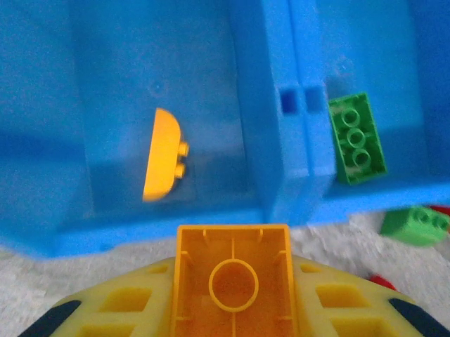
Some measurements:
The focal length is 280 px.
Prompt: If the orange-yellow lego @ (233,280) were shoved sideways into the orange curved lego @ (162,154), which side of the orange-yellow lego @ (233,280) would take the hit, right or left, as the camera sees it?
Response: left

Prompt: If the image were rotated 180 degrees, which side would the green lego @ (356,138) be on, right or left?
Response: left

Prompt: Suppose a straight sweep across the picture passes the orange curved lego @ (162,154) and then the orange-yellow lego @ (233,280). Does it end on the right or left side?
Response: right

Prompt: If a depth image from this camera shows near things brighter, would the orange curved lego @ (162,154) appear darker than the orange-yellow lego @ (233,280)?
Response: yes

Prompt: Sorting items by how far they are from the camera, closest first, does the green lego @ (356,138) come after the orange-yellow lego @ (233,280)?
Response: yes

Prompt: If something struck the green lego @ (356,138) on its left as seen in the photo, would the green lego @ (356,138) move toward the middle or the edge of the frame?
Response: the edge

